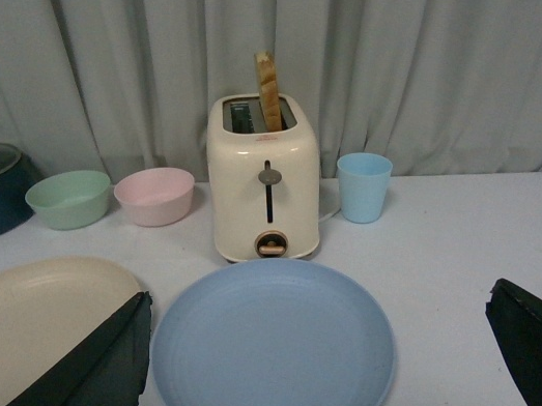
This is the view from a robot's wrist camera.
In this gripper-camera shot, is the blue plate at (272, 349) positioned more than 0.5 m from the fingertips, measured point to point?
No

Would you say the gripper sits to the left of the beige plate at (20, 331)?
No

